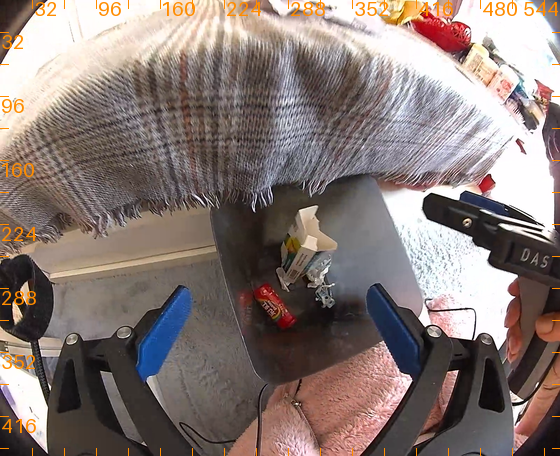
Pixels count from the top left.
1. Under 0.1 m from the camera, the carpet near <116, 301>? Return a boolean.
False
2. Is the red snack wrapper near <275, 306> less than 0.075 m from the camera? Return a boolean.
False
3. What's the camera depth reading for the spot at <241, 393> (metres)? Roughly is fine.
0.31 m
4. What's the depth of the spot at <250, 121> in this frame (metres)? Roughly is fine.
0.12 m
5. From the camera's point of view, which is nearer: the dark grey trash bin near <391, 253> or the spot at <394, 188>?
The dark grey trash bin near <391, 253>
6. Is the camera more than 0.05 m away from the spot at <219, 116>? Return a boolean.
True
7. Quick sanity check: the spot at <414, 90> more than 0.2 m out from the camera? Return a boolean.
False
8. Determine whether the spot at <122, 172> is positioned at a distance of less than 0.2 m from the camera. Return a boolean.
True
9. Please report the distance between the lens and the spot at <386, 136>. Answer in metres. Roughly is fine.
0.16 m
